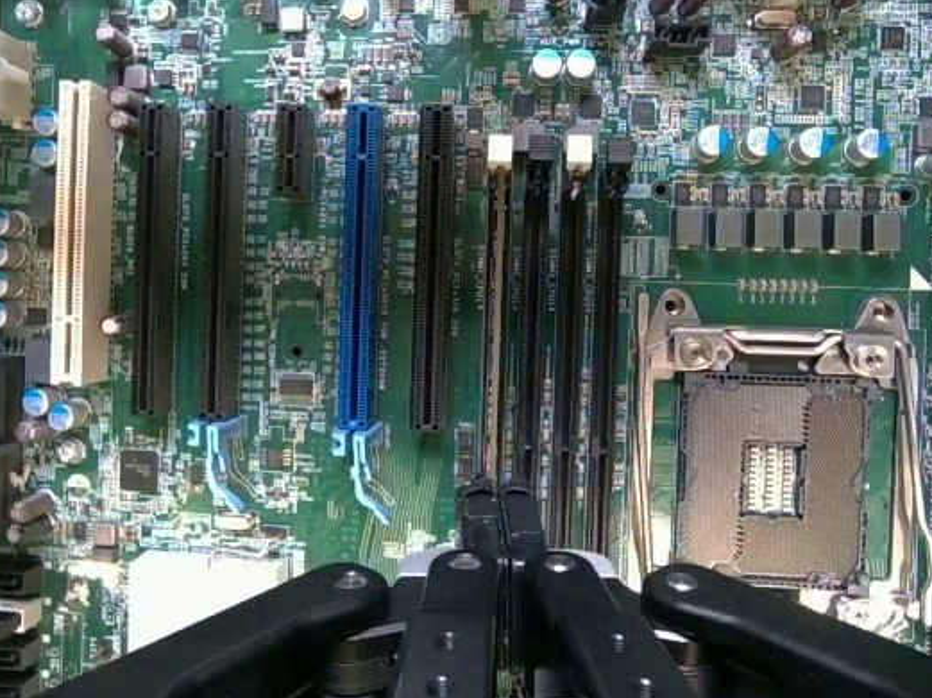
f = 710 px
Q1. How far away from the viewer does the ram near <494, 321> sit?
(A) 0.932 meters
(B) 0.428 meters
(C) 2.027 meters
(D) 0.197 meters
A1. D

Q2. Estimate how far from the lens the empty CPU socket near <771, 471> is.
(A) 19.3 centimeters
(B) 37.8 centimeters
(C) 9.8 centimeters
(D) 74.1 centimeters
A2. A

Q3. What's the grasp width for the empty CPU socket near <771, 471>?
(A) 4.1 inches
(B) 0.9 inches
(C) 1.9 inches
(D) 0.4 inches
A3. C

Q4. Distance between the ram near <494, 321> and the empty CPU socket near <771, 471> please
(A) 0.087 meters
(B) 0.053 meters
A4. A

